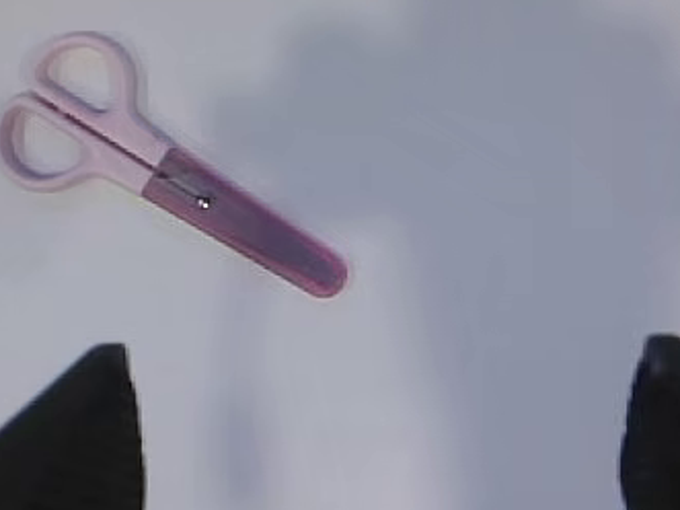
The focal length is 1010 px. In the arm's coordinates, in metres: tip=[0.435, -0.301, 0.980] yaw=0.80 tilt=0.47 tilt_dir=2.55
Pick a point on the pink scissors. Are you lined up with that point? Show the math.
Pink scissors: at (124, 153)
Where the gripper would land: (419, 261)
Offset right in the image: about -0.094 m
Offset up in the image: about 0.035 m
Image right, in the arm's axes = (cos(yaw), sin(yaw)) = (cos(0.80), sin(0.80)) = (0.697, 0.717)
Image up, in the arm's axes = (-sin(yaw), cos(yaw)) = (-0.717, 0.697)
Move = offset right * image right + offset up * image up = -0.094 * (0.697, 0.717) + 0.035 * (-0.717, 0.697) = (-0.091, -0.043) m
New position = tip + move = (0.435, -0.301) + (-0.091, -0.043) = (0.344, -0.344) m
Distance to move = sqrt((-0.091)^2 + (-0.043)^2) = 0.101 m
Lined up (within 0.02 m)? 0.101 >= 0.02, so no
